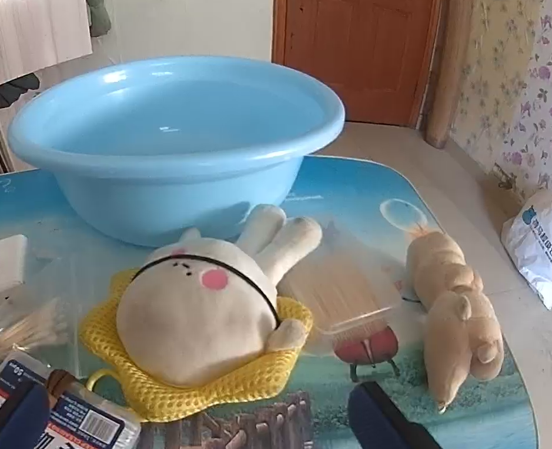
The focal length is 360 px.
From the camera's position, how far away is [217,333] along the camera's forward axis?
0.461ft

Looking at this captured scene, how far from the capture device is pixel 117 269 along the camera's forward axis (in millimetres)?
231

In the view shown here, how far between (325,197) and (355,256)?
0.078 meters

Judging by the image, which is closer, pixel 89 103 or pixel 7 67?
pixel 89 103

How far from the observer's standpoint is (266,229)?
209 mm

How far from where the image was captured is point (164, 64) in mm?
345

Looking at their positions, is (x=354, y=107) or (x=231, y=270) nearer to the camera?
(x=231, y=270)

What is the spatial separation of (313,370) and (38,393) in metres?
0.147

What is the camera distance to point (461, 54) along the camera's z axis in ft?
5.070

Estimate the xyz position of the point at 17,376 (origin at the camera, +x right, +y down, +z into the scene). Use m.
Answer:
(-0.118, 0.068, 0.124)

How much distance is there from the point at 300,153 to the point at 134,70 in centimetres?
24.1

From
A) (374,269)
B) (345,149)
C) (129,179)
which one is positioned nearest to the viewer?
(129,179)

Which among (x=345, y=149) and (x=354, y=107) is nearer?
(x=345, y=149)

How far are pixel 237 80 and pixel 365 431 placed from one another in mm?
337

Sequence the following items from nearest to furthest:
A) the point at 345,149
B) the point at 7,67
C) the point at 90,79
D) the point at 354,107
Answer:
the point at 90,79 < the point at 7,67 < the point at 345,149 < the point at 354,107

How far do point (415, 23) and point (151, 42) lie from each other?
1300 millimetres

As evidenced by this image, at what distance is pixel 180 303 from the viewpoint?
0.142 m

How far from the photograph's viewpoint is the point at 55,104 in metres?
0.265

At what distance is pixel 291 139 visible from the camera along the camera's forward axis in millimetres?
193

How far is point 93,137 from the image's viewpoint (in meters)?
0.308

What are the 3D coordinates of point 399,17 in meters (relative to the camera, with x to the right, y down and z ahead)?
(0.672, -1.050, 1.541)

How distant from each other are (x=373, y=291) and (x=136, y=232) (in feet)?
0.550

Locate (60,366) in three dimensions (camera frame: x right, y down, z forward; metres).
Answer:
(-0.114, 0.075, 0.157)
